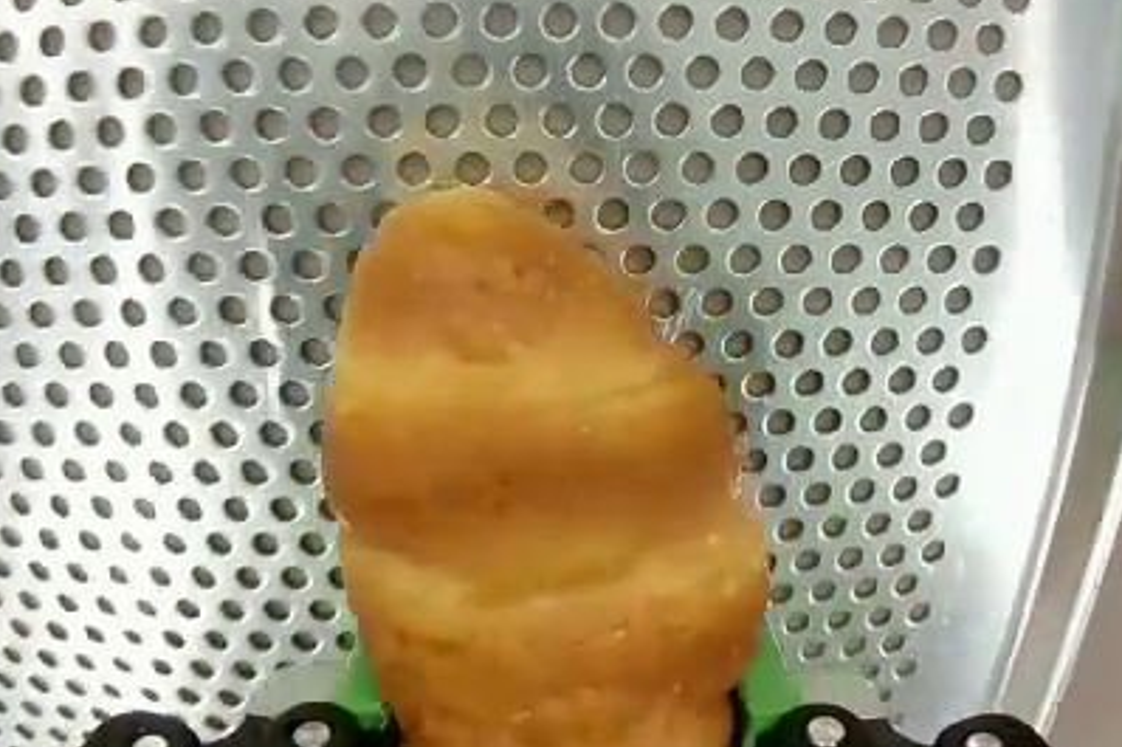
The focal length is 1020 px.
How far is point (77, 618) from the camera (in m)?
0.17
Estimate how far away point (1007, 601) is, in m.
0.18
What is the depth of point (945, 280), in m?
0.16
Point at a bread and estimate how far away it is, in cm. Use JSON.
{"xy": [551, 536], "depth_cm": 10.0}
